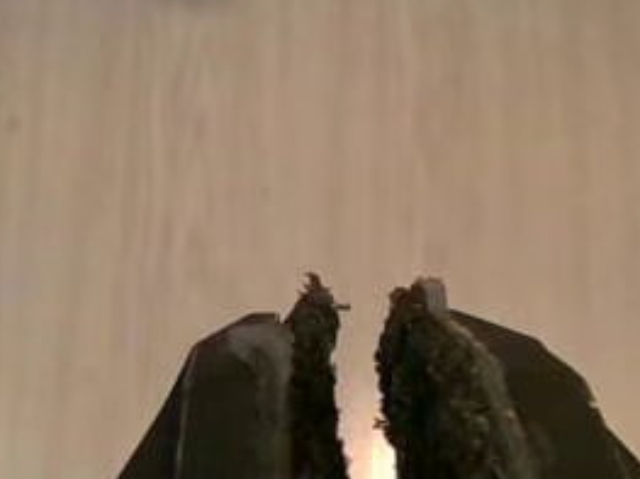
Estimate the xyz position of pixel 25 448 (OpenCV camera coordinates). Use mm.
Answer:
(-192, 136, 631)

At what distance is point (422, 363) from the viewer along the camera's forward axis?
87mm

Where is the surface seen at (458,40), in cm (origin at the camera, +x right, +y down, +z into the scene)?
(10.2, -14.9, 74.3)

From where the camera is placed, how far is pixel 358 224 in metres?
0.69

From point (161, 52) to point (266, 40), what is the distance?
7.8 cm

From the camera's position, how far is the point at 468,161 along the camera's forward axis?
713 millimetres

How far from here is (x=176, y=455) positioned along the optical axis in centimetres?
7.3

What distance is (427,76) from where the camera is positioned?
73.3 centimetres

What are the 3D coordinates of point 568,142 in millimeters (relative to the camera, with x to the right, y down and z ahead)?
(177, -70, 721)

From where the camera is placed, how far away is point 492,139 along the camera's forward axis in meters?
0.72

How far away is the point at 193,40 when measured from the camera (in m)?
0.73

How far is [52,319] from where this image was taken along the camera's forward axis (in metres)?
0.66

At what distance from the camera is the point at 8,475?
0.63 meters

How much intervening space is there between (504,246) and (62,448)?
1.082 feet

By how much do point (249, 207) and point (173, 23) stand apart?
159 mm
